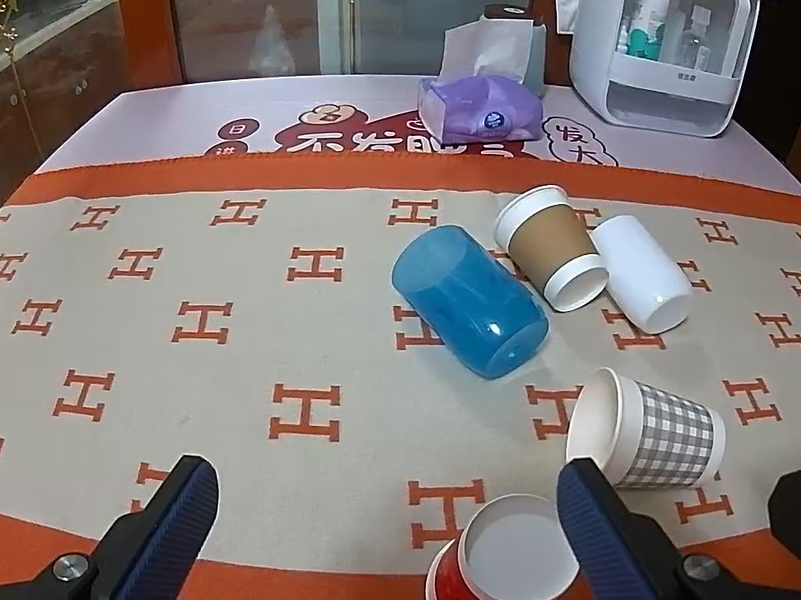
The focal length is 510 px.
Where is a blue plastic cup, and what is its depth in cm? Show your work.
Location: (470, 310)
Endpoints: (413, 240), (528, 361)
Apparent span = sqrt((528 - 413)^2 + (361 - 240)^2) = 167 px
Real span: about 12.0 cm
Depth = focal length * real span / apparent span = 510 * 12.0 / 167 = 36.6 cm
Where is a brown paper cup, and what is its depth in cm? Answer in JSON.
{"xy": [553, 256], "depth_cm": 38.3}
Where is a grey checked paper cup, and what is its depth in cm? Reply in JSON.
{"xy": [649, 431], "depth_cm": 25.7}
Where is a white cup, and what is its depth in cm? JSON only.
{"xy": [641, 283], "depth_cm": 37.0}
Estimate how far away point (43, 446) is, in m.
0.307
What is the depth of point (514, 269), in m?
0.443
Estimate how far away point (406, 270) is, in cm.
37.2
